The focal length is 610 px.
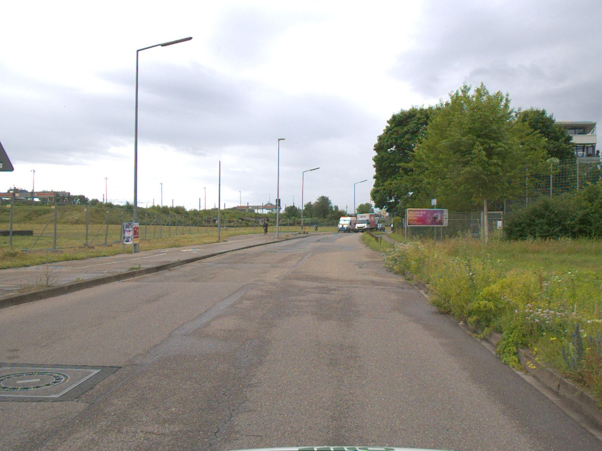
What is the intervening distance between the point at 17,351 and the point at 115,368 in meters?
1.51

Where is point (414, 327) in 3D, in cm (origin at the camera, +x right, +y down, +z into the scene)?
(164, 141, 875)

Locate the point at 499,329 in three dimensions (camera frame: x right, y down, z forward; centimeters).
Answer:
(265, 131, 805)

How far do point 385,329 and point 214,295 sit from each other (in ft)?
14.6

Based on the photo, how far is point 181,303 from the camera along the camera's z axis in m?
10.9

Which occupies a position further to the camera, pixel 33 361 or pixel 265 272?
pixel 265 272

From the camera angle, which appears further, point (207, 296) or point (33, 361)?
point (207, 296)

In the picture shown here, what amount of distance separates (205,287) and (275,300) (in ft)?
8.41

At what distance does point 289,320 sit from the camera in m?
9.14

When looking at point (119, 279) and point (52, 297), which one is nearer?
point (52, 297)

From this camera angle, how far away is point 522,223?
93.8 feet

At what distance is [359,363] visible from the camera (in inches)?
257

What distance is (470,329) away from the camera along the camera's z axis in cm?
876

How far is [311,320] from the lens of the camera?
30.1 ft

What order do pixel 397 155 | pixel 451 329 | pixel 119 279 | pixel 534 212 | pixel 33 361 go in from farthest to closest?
1. pixel 397 155
2. pixel 534 212
3. pixel 119 279
4. pixel 451 329
5. pixel 33 361

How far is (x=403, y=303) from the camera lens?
442 inches

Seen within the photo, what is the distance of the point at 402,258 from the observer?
754 inches

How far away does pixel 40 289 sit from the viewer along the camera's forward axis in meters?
11.6

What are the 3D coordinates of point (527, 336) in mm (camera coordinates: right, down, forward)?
(2637, 1237, 7013)

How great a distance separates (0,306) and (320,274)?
864 centimetres

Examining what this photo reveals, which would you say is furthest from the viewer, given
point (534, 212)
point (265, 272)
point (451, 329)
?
point (534, 212)

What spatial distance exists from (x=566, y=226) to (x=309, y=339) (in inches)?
926

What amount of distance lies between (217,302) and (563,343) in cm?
648
